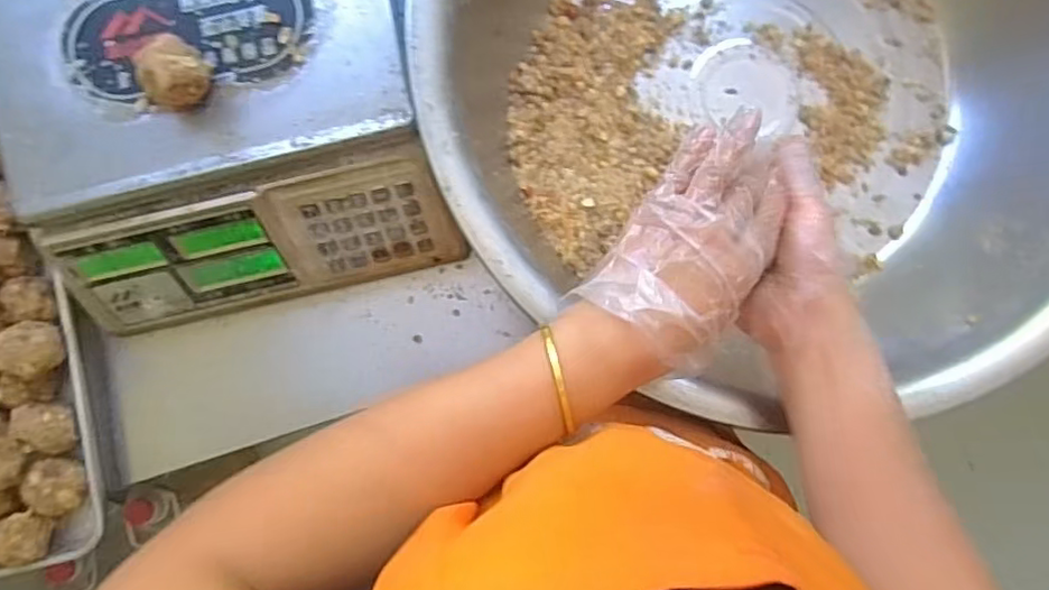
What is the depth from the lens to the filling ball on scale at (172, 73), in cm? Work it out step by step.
Edges: (134, 73), (212, 73)
True span across the line of sight ~ 5.8 cm
Span in the image = 212 - 134 = 78 px
Focal length ~ 680 px
Distance = focal length * true span / span in the image = 680 * 5.8 / 78 = 50.6 cm
